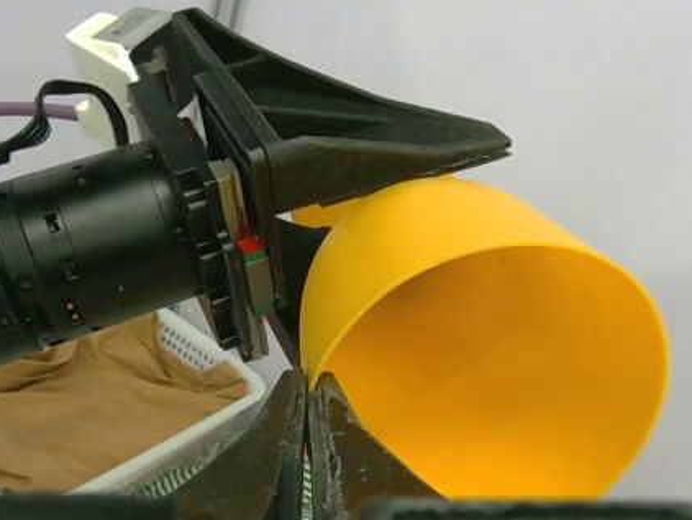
<question>Tell me how far into the scene point (568, 173) sits, measured from the camera. I need it in centimeters. No need to be exact.</question>
<answer>Its depth is about 54 cm.</answer>
<question>which is deeper point (678, 251) or point (289, 66)</question>
<answer>Looks like point (678, 251).</answer>
<question>How far from the camera would you say point (359, 99) is? I need it in centimeters. No need to be exact.</question>
<answer>Roughly 21 cm.</answer>
<question>Please give distance of point (568, 173) from point (289, 66). I need it in centimeters. No need to be exact.</question>
<answer>38 cm or so.</answer>
<question>Is the separation between point (514, 184) and the camera under 80 cm?</question>
<answer>Yes.</answer>
<question>What's the distance to point (558, 453) from the camera position? I need it in centimeters. No need to be exact.</question>
<answer>Maybe 17 cm.</answer>
<question>Measure how far point (678, 251) and point (514, 184) are from each other. I need it in centimeters. No need to be exact.</question>
<answer>14 cm</answer>
<question>Is the separation between point (356, 384) and the camera under 35 cm?</question>
<answer>Yes.</answer>
